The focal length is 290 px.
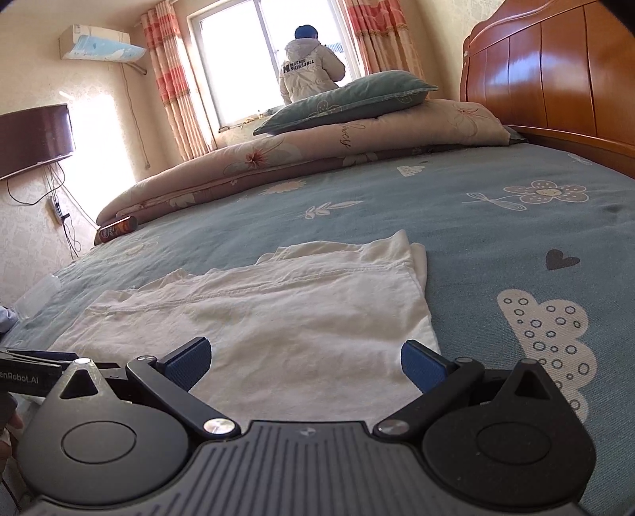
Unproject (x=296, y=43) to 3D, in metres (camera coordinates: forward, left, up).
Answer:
(1.483, 0.068, 1.477)

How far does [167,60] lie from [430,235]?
3046mm

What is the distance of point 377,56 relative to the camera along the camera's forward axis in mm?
1877

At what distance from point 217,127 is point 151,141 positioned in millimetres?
685

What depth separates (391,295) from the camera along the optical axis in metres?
0.219

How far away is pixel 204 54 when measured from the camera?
7.297ft

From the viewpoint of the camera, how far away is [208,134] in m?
2.465

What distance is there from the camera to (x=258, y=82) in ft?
7.607

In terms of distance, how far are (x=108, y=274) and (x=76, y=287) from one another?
0.114 metres

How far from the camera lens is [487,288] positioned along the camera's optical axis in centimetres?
21.4

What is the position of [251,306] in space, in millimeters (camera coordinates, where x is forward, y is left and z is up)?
(260, 50, -30)

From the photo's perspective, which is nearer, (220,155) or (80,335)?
(80,335)

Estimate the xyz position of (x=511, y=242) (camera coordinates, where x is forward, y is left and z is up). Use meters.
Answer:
(0.259, -0.217, 0.032)

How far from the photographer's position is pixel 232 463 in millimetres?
46

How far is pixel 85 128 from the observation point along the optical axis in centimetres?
164.1

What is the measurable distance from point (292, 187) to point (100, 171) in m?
1.946

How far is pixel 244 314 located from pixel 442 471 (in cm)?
22.7

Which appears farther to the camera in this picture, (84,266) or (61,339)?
(84,266)

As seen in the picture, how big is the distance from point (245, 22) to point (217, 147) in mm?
1323

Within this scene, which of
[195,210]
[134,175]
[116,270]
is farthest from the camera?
[134,175]

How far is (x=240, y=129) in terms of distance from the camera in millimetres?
2476

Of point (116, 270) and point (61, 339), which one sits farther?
point (116, 270)

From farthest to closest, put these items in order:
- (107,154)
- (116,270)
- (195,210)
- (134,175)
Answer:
(134,175)
(107,154)
(195,210)
(116,270)
